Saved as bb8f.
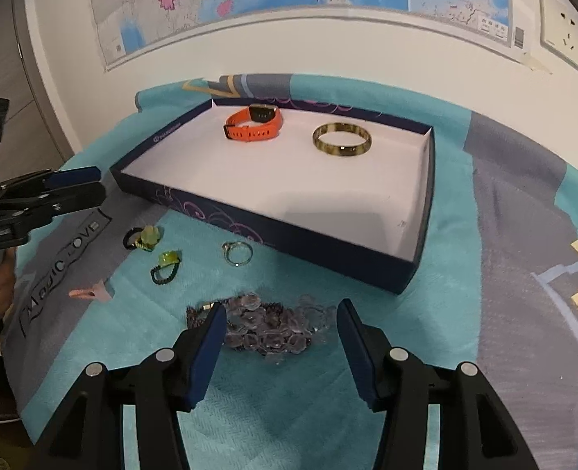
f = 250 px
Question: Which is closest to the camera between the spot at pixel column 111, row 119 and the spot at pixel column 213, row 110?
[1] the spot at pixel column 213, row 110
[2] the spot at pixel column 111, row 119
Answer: 1

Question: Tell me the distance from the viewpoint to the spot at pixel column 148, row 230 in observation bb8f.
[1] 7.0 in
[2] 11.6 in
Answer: 1

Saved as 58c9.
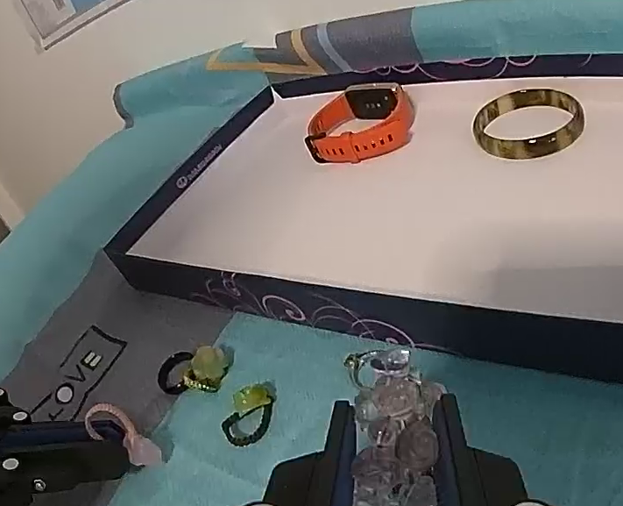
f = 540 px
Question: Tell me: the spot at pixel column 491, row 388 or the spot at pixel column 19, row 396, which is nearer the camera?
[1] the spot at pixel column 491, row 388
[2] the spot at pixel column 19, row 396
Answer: 1

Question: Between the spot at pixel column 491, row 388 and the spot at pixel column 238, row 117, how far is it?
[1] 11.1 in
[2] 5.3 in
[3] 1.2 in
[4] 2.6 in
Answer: 1

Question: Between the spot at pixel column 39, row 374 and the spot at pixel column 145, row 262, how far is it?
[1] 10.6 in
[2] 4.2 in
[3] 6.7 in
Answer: 2

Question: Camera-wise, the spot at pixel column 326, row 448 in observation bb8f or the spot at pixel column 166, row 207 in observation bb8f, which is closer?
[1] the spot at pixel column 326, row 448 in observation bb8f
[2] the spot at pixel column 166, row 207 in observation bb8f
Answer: 1

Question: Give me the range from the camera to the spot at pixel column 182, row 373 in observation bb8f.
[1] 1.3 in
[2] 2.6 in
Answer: 2

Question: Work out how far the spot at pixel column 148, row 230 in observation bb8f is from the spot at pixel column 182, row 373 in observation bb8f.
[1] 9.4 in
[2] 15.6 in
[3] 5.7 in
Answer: 3

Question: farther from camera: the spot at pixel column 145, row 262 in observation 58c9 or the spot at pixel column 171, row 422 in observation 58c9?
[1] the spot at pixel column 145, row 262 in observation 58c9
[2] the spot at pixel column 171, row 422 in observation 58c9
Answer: 1

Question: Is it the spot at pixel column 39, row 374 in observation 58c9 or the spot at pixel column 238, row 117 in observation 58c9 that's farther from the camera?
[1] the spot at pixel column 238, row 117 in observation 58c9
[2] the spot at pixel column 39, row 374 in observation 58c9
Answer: 1

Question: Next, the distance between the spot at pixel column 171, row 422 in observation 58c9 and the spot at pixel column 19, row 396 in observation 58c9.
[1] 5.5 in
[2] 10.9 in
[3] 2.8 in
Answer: 1

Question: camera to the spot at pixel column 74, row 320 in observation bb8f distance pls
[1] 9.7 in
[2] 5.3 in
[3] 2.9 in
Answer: 2

